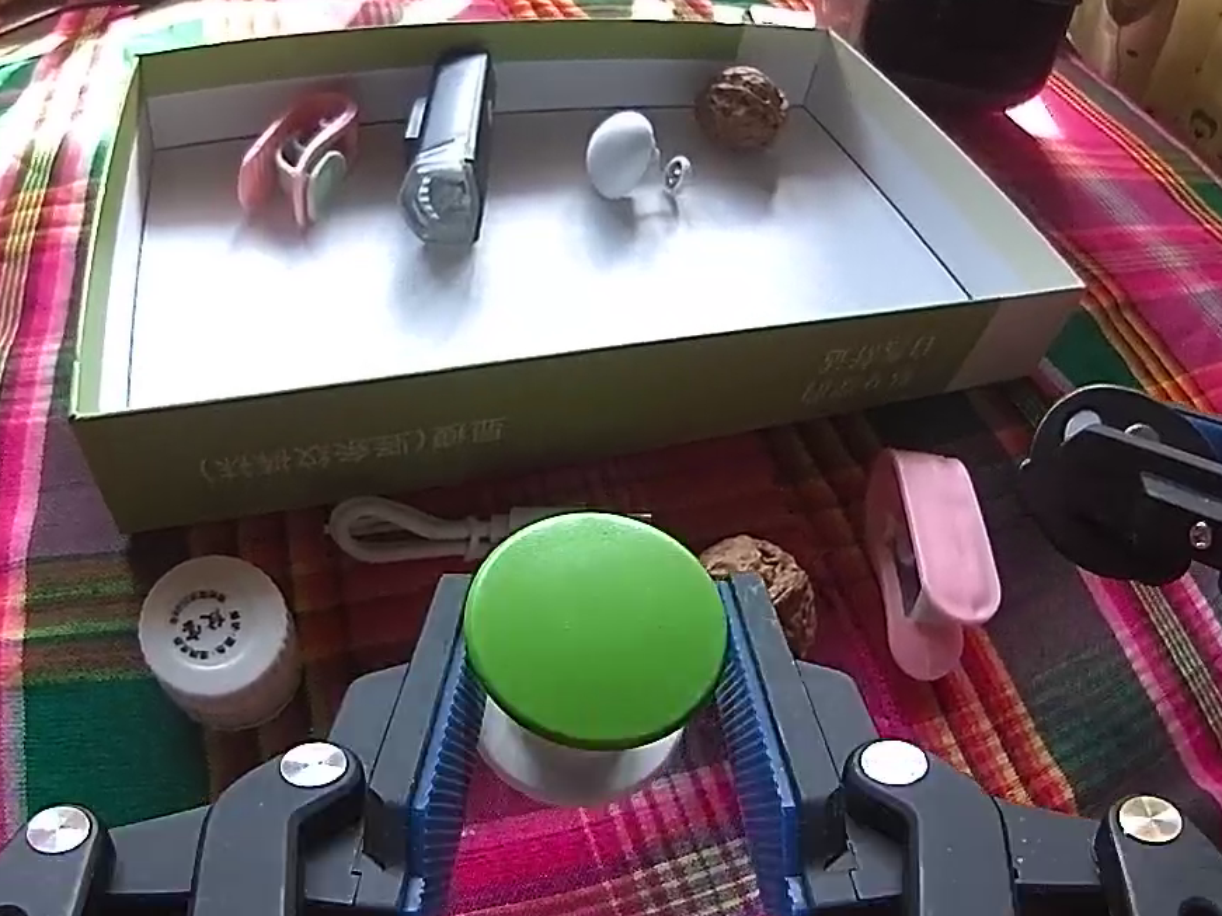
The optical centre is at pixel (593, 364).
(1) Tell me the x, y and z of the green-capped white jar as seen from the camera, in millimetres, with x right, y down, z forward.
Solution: (-1, 32, 101)
